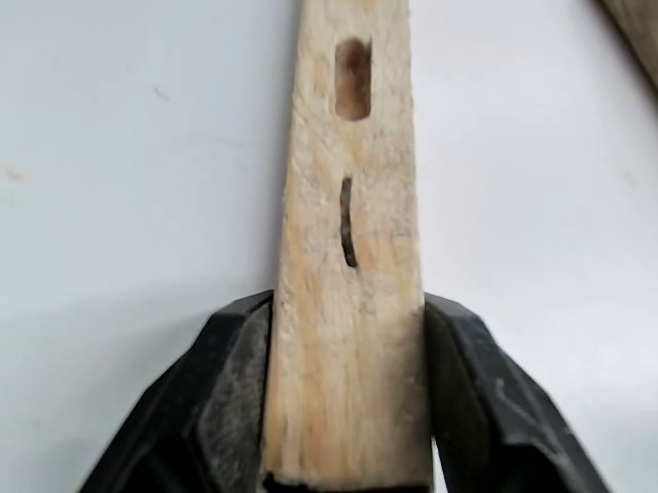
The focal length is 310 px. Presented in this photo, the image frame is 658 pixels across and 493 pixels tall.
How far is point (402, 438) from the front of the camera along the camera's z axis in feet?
0.239

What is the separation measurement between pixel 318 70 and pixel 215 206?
0.191ft

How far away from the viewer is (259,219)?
111 millimetres

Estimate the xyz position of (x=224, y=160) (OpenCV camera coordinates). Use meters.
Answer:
(-0.043, -0.041, 0.115)

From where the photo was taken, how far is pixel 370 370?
0.078 metres

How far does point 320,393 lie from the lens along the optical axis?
7.5 cm

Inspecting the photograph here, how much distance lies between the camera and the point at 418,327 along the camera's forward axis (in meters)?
0.081

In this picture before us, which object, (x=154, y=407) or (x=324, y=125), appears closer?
(x=154, y=407)

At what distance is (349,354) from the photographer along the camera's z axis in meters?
0.079

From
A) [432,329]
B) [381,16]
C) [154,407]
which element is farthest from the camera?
[381,16]

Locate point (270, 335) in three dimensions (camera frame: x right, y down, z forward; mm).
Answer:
(-18, 17, 82)

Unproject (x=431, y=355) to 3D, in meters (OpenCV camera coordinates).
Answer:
(0.023, 0.021, 0.077)

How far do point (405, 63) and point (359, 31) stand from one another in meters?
0.021

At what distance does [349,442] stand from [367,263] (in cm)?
4.4

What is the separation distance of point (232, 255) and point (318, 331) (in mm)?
46

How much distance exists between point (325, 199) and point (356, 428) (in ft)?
0.202

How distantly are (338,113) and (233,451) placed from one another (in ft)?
0.330

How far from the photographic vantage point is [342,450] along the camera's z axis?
0.072m

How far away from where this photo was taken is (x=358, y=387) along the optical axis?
7.6 centimetres

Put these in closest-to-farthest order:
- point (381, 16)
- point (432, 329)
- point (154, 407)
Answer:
point (154, 407) < point (432, 329) < point (381, 16)

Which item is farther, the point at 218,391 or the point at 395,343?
the point at 395,343

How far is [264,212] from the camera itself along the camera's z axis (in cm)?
11.2

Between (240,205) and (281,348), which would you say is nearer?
(281,348)
